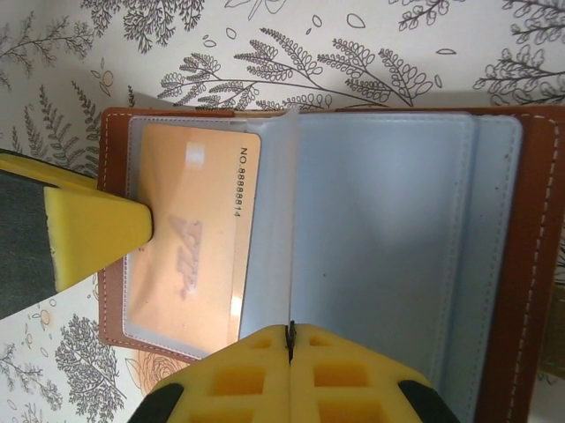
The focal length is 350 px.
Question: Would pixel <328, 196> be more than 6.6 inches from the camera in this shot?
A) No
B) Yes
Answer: A

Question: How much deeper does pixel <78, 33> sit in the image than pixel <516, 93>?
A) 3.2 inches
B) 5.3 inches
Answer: A

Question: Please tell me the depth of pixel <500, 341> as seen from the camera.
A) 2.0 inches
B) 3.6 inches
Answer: B

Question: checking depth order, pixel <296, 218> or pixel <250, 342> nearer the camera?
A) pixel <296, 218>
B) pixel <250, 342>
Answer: B

